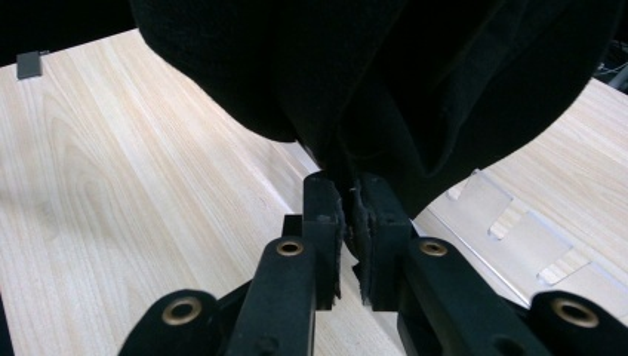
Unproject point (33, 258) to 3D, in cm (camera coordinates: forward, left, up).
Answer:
(22.5, 19.7, -5.7)

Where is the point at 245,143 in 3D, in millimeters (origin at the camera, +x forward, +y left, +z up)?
(298, 63, 32)

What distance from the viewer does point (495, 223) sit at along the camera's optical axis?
231 millimetres

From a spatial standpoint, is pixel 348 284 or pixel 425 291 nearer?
pixel 425 291

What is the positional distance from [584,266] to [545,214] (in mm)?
106

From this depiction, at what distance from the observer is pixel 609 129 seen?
0.339 metres

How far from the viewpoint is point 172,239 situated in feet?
0.787

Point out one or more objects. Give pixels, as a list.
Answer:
- clear plastic holder (519, 233)

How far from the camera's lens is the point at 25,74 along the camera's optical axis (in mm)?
329

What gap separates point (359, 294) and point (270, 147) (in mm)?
149

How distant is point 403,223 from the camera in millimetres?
74

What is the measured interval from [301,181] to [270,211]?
1.51 inches

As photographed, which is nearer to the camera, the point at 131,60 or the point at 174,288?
the point at 174,288

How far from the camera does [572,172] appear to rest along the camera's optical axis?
302 mm

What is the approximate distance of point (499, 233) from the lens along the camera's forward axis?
0.223m

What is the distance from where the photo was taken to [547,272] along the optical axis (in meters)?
0.210

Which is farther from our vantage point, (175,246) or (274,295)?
(175,246)

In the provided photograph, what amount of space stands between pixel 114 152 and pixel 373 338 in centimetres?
26.0
